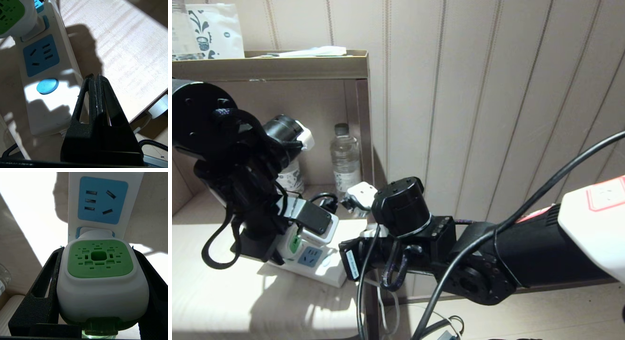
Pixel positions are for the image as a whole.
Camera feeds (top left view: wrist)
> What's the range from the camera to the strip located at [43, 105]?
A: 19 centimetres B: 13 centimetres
B: 13 centimetres
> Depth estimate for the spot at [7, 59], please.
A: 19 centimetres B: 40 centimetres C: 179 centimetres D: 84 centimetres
A: 19 centimetres
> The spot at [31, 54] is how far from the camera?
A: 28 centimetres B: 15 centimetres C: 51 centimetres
B: 15 centimetres
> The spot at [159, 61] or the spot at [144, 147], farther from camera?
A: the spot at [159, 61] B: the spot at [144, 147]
B: the spot at [144, 147]
